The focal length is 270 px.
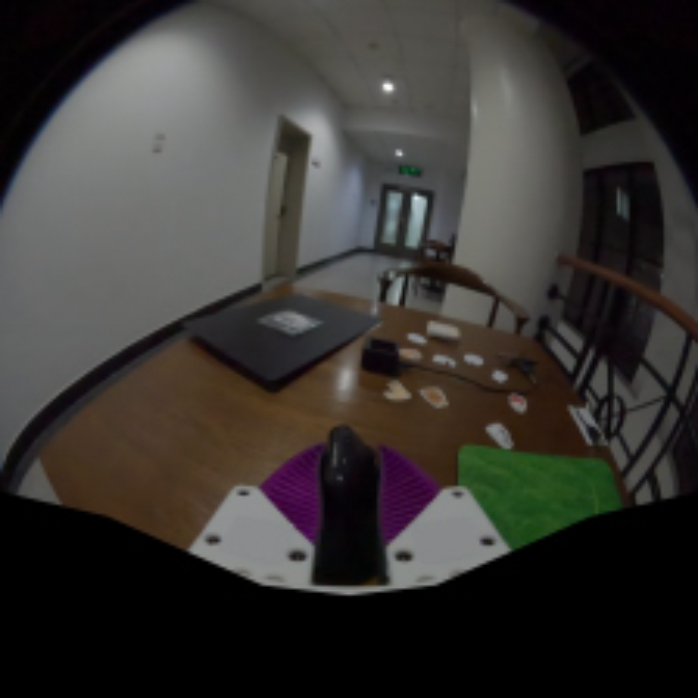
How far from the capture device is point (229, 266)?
2.191m

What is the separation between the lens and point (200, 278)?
189.0 centimetres

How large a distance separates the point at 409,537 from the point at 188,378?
1.042ft

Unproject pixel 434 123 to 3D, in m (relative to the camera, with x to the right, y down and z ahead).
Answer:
(1.275, -3.370, 2.842)

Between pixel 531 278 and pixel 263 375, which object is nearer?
pixel 263 375

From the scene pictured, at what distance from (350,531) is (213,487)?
0.134 m

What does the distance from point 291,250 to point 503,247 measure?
276.0 cm

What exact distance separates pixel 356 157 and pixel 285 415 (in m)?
5.631

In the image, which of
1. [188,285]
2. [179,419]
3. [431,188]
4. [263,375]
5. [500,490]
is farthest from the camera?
[431,188]

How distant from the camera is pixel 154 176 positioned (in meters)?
1.052

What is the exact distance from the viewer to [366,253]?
6368mm

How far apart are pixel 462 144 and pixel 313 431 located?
4822 millimetres

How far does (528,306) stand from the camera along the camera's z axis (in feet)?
4.072

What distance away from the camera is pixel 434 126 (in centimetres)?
291.8

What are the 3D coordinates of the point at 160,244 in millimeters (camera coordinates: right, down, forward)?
(-1236, -676, 1362)

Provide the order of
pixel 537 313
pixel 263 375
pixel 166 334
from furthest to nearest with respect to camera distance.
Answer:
1. pixel 166 334
2. pixel 537 313
3. pixel 263 375

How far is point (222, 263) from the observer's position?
209.9 centimetres

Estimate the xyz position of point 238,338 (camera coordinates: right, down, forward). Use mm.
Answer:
(-166, -15, 385)

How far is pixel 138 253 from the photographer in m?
1.206

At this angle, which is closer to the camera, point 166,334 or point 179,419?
point 179,419

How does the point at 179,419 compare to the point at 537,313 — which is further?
the point at 537,313

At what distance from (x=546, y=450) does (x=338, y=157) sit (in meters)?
4.676

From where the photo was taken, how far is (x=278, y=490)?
0.329 feet
